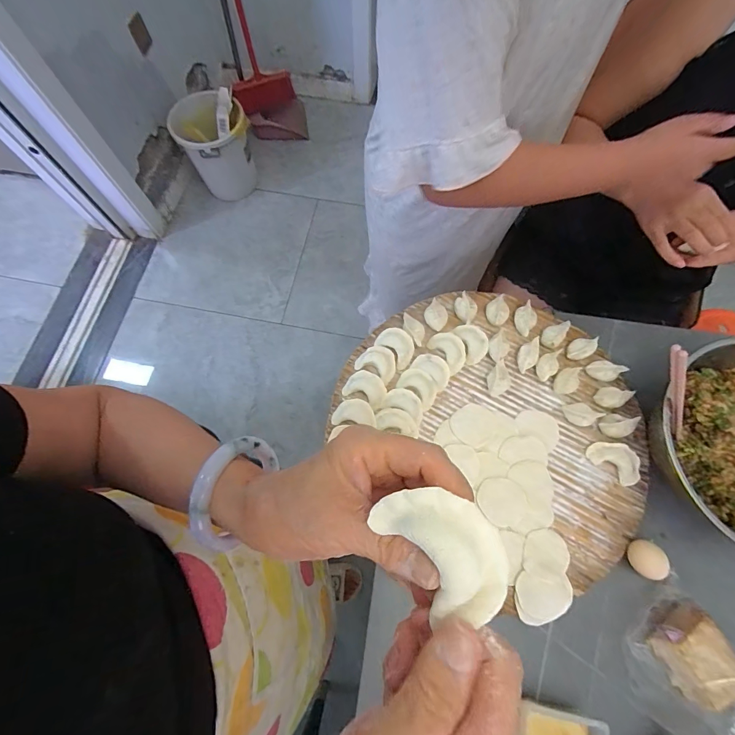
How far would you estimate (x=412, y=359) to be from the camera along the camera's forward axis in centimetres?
54.7

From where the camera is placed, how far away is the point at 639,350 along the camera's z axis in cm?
58.5

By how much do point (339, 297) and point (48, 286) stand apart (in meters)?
1.126

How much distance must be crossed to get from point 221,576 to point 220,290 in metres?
1.247

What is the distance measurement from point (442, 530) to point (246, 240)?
1.511 metres

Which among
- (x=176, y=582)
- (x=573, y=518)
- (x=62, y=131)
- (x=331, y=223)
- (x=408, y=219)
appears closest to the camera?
(x=176, y=582)

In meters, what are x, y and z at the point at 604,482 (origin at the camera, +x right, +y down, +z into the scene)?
(0.318, 0.154, 0.495)

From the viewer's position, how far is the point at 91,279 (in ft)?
4.652

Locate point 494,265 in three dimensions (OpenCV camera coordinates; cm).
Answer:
(29.3, -23.5, 85.1)

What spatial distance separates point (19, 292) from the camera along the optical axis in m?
1.420

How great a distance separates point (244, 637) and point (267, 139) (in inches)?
71.32

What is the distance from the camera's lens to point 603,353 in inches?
21.86

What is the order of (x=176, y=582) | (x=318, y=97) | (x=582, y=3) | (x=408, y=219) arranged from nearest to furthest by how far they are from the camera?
(x=176, y=582), (x=582, y=3), (x=408, y=219), (x=318, y=97)

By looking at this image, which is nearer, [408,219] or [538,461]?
[538,461]

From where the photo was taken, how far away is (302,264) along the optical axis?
1.444 meters

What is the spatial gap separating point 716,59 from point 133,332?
1607 mm

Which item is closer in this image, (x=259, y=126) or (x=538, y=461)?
(x=538, y=461)

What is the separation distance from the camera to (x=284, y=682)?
36.1 cm

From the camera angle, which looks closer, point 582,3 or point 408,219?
point 582,3

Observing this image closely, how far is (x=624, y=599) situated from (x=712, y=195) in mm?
521

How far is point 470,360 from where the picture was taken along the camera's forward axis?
544mm

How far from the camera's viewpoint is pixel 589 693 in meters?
0.432

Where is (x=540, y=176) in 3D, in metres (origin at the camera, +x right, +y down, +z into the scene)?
(0.197, -0.218, 0.421)
